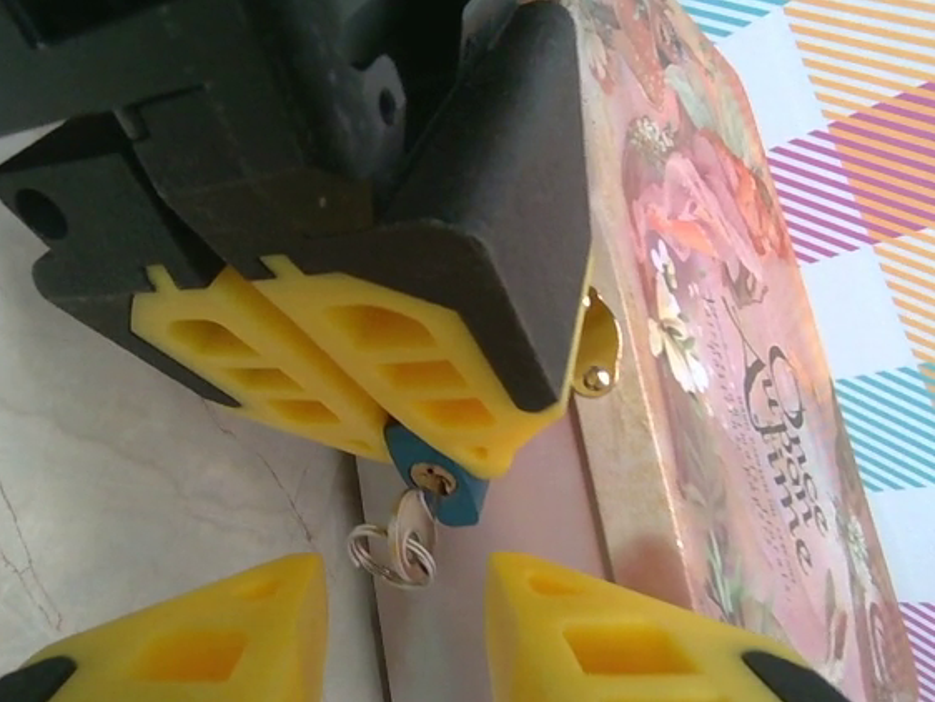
The padlock located at (436, 489) stays put; to reach it, must the pink tin located at (702, 356) move farther from the camera or closer to it?
1) farther
2) closer
Answer:
2) closer
Which horizontal direction in the frame should the gripper slide to get away from the pink tin located at (702, 356)?
1) right
2) left
Answer:
2) left
The pink tin located at (702, 356) won't move. To reach it, does the padlock located at (436, 489) go up or down in the image?
1) up
2) down
Answer:
1) up
Pick the padlock located at (436, 489) as your reference: is the pink tin located at (702, 356) to the left or to the right in the frame?
1) left
2) right
Answer:
2) right
